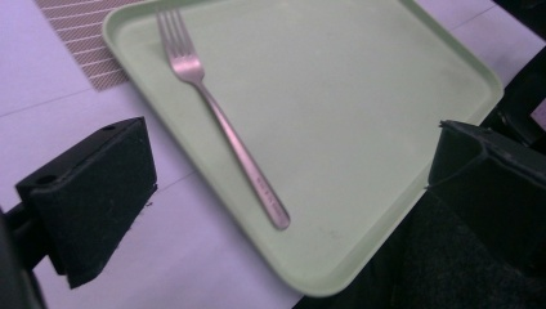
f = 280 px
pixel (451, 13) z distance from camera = 42.6 cm
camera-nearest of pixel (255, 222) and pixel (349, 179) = pixel (255, 222)
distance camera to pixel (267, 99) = 23.5 cm
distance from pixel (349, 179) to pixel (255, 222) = 8.5 cm
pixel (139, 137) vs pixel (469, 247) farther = pixel (469, 247)
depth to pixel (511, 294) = 20.5 cm
